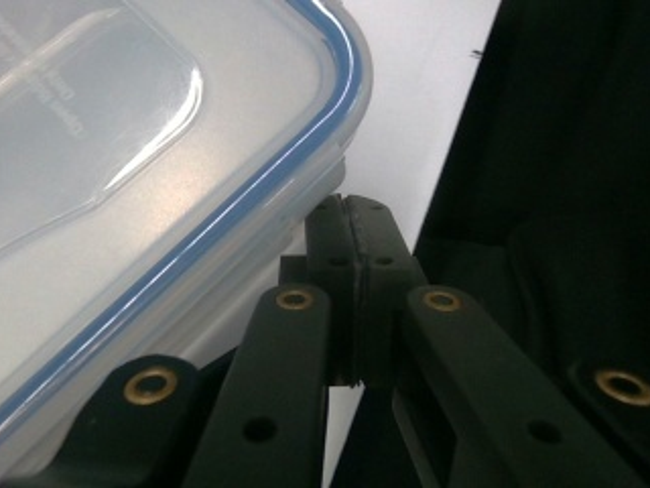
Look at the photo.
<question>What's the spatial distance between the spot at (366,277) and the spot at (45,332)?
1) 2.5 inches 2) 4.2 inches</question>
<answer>2</answer>
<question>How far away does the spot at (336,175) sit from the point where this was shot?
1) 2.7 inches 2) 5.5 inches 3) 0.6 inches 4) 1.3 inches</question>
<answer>2</answer>
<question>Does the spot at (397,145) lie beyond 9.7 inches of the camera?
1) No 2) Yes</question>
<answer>1</answer>
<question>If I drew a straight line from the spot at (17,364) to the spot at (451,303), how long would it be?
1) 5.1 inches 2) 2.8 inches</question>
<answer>1</answer>
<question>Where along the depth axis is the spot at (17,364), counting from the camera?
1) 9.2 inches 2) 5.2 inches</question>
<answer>2</answer>
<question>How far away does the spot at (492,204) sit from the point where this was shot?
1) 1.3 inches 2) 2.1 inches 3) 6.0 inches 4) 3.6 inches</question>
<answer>3</answer>
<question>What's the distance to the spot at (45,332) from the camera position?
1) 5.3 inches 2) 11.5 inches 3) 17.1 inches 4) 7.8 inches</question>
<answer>1</answer>
